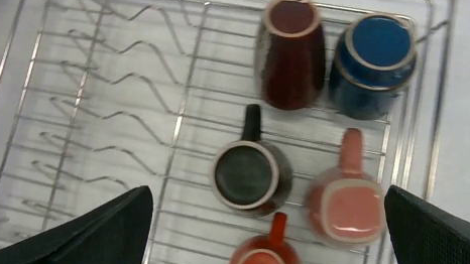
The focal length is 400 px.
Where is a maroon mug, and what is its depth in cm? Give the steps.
Location: (289, 52)
Opposite edges: (256, 52), (325, 52)
Apparent size = 325 - 256 = 69 px
Actual size ≈ 5.4 cm
Depth = focal length · actual size / apparent size = 400 · 5.4 / 69 = 31.3 cm
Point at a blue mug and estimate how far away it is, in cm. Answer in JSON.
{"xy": [372, 67], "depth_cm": 28.0}
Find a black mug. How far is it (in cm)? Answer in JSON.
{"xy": [251, 175], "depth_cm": 28.5}
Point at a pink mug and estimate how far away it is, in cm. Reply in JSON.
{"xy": [347, 205], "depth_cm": 26.7}
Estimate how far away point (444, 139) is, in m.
0.377
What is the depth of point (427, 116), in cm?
38.0
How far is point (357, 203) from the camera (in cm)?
26.7
